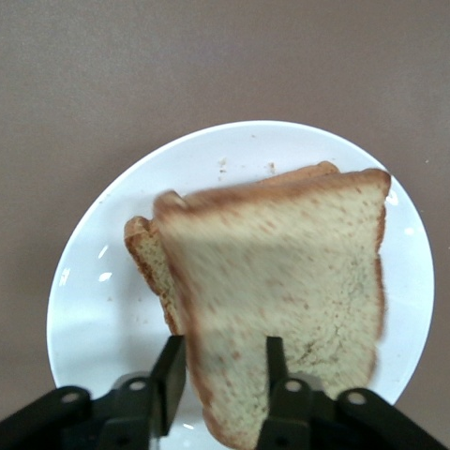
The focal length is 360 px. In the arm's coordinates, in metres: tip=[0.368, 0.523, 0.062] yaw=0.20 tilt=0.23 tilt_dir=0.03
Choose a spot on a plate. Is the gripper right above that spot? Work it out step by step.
Plate: pixel (106, 328)
Where the gripper would land: (224, 349)
Gap right in the image ≈ -0.058 m
Gap up in the image ≈ 0.002 m
Image right, in the arm's axes = (cos(yaw), sin(yaw)) = (cos(0.20), sin(0.20)) = (0.980, 0.199)
Image up, in the arm's axes = (-sin(yaw), cos(yaw)) = (-0.199, 0.980)
Move = gap right * image right + gap up * image up = -0.058 * (0.980, 0.199) + 0.002 * (-0.199, 0.980) = (-0.057, -0.010) m
Goal = tip + move = (0.368, 0.523) + (-0.057, -0.010) = (0.311, 0.513) m
Distance to move = sqrt((-0.057)^2 + (-0.010)^2) = 0.058 m
Lined up (within 0.02 m)? 0.058 >= 0.02, so no
